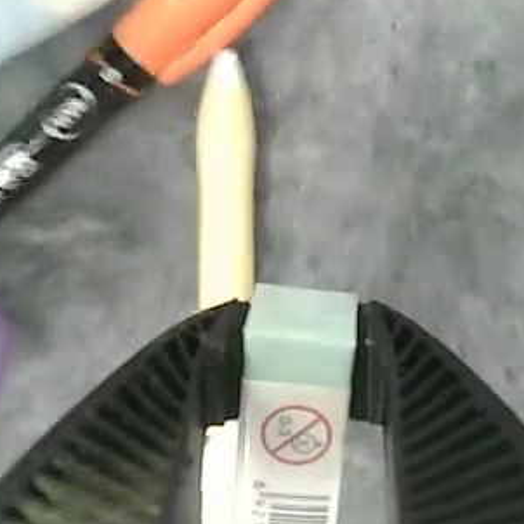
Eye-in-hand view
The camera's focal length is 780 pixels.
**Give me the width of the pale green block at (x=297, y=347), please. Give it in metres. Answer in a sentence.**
The real width of the pale green block at (x=297, y=347) is roughly 0.017 m.

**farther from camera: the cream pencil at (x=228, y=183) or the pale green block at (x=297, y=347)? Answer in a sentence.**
Between the pale green block at (x=297, y=347) and the cream pencil at (x=228, y=183), the one that lies farther from the camera is the cream pencil.

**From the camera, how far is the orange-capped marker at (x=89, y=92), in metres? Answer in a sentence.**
In camera coordinates, the orange-capped marker at (x=89, y=92) has a depth of 0.143 m.

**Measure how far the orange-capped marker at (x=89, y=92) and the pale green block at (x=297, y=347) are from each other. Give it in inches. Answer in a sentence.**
The segment joining the orange-capped marker at (x=89, y=92) and the pale green block at (x=297, y=347) has a length of 2.5 in.

